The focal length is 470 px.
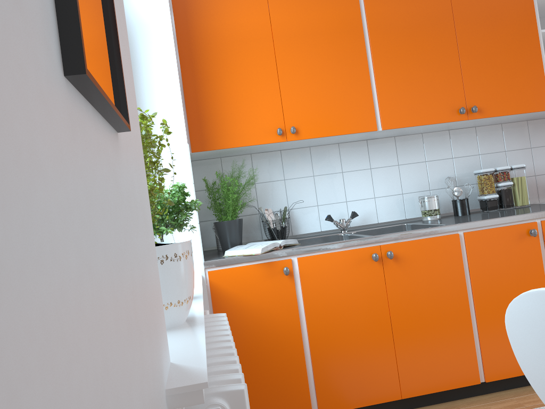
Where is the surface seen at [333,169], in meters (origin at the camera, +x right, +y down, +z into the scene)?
(0.47, -0.19, 2.96)

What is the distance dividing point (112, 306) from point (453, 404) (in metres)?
2.34

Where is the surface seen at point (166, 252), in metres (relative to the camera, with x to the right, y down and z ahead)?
(-0.22, 0.13, 1.14)

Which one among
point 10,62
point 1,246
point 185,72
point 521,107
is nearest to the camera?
point 1,246

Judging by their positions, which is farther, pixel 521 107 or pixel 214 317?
pixel 521 107

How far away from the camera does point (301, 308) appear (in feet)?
7.33

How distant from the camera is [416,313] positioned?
7.52 feet

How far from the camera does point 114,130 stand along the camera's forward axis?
0.58 m

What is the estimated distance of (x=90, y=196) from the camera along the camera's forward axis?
40cm

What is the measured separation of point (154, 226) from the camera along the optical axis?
4.89 feet

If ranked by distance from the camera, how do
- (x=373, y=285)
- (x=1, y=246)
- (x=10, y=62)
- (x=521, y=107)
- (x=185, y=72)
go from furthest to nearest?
(x=521, y=107) > (x=185, y=72) > (x=373, y=285) > (x=10, y=62) > (x=1, y=246)

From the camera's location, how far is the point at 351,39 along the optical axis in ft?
8.63

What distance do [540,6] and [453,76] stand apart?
2.89ft

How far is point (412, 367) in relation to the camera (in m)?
2.28

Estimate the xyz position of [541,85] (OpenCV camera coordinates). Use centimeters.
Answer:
(166, -67, 277)

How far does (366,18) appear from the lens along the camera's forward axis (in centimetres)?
265

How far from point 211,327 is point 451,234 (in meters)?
1.44

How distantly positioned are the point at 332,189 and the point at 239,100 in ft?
2.77

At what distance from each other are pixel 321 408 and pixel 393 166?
154 cm

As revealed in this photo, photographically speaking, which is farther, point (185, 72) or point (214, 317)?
point (185, 72)

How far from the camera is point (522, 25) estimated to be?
277cm

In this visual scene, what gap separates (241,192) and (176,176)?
0.58 meters
